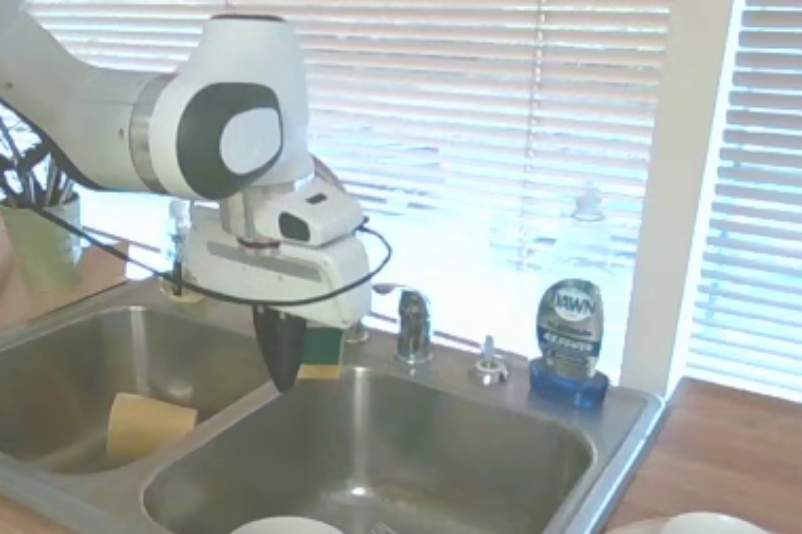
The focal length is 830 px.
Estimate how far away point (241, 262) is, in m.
0.776
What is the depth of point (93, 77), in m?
0.651
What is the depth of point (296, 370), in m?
0.822
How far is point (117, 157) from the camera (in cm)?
63.3
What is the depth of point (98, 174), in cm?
66.0
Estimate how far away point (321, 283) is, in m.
0.716
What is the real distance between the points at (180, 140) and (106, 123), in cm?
7.5
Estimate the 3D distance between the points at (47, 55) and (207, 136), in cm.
13.4
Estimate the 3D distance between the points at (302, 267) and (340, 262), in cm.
4.3
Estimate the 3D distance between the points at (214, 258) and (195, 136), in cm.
21.7
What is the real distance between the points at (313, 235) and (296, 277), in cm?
6.4
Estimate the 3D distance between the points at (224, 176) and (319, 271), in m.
0.133
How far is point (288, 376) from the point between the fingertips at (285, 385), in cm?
2.2
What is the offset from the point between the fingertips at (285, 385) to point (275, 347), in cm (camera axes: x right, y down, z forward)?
-0.9, -3.8, -2.6
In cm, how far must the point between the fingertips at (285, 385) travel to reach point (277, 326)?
7.4
